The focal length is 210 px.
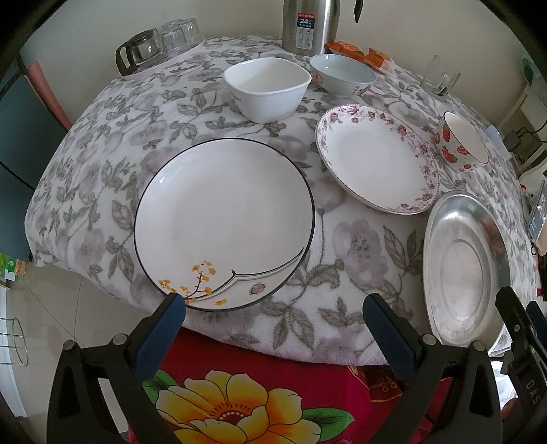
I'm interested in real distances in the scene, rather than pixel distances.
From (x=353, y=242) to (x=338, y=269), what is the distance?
3.4 centimetres

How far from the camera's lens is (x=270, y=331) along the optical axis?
6.92 inches

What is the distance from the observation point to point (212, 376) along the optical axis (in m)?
0.15

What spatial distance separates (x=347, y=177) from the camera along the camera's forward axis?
0.23 m

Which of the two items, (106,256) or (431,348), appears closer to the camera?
(431,348)

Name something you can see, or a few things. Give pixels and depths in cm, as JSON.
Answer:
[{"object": "glossy black-rimmed plate", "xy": [224, 224], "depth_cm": 21.1}]

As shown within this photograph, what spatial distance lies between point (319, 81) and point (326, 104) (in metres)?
0.04

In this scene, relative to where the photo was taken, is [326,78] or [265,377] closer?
[265,377]

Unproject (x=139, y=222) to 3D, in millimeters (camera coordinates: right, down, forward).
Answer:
(-140, -2, 188)

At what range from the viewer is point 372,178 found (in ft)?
0.78

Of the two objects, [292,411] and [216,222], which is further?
[216,222]

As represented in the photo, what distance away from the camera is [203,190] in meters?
0.23

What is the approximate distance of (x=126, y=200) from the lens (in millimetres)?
227

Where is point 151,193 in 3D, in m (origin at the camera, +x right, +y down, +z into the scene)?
(-0.135, -0.033, 0.204)

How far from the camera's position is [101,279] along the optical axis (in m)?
0.19

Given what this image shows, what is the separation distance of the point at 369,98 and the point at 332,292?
0.34 meters

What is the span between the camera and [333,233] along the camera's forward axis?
213 mm

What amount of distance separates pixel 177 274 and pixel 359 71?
0.42 m
